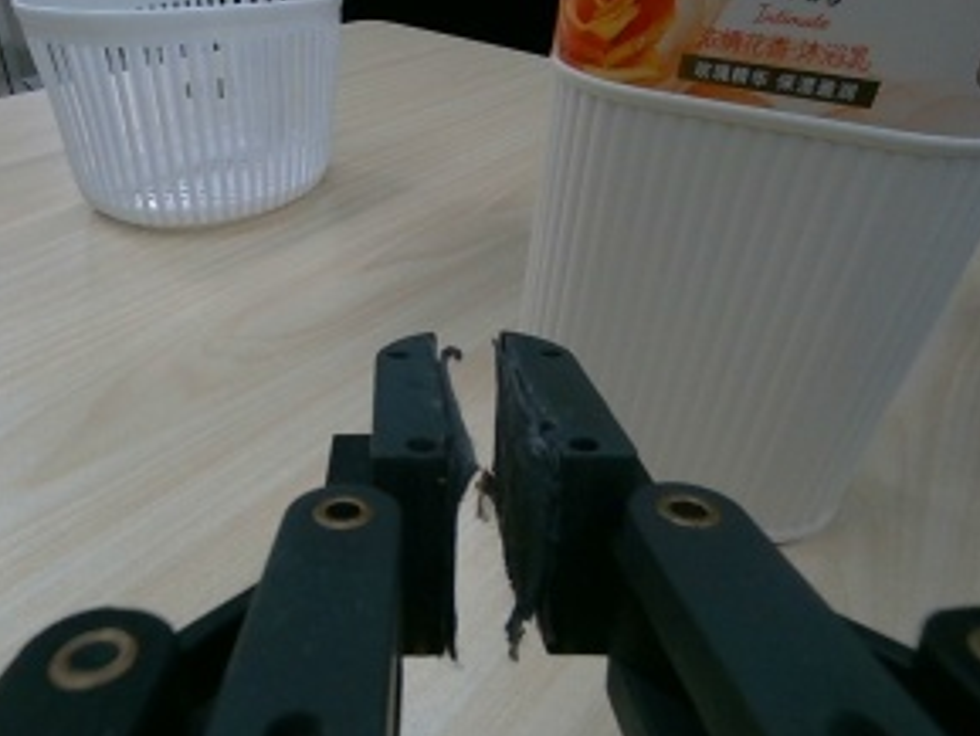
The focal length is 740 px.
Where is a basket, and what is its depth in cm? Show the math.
Pixel: (188, 55)
Endpoints: (42, 81), (334, 81)
Apparent span = 334 - 42 = 292 px
Real span ≈ 12.5 cm
Distance from the camera = focal length × real span / apparent span = 740 × 12.5 / 292 = 31.7 cm
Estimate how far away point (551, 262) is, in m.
0.195
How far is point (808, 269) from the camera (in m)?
0.168
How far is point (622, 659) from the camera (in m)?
0.076
